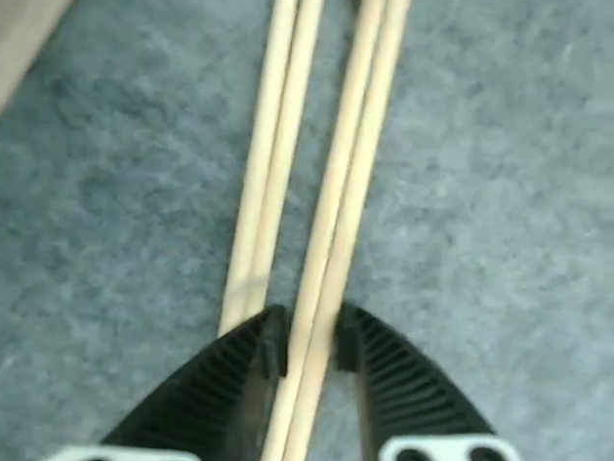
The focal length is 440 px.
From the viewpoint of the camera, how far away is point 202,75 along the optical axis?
0.368 ft

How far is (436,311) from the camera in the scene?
12.3 cm

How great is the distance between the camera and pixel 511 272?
125 mm

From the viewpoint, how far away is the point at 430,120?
0.120 meters

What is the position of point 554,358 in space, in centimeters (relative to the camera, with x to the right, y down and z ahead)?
(7.3, 3.8, 12.9)

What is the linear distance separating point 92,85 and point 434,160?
9.0 cm

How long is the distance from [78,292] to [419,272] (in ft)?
0.291

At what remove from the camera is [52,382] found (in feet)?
0.370

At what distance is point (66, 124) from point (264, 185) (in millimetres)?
50

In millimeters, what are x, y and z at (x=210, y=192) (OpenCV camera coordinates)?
(-25, -10, 114)

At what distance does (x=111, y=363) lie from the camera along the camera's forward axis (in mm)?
114

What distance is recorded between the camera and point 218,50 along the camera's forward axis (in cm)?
11.2

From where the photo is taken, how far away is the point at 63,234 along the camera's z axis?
0.362 ft

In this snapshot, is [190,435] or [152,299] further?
[152,299]

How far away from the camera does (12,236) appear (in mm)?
109

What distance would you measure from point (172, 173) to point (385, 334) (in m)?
0.066

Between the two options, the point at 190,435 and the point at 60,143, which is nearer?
the point at 190,435

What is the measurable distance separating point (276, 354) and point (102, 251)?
50 mm

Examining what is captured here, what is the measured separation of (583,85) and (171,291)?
0.128 metres

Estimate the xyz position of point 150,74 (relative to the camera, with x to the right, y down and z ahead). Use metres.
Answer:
(-0.039, -0.039, 0.111)
